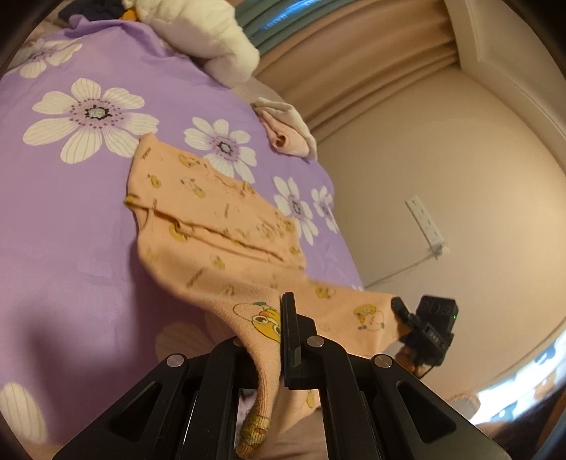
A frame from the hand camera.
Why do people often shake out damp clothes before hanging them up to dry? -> Shaking them out helps remove wrinkles and lets them dry more evenly.
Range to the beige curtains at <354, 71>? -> 1.19 m
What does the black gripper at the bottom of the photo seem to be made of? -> It seems to be made of hard black plastic held together with metal screws.
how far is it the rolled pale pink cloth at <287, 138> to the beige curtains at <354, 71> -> 1.19 m
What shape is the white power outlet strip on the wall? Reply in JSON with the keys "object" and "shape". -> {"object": "power outlet strip", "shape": "long rectangle"}
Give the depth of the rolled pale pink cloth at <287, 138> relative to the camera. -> 0.67 m
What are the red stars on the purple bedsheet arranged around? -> There are no red stars; it has pale flowers.
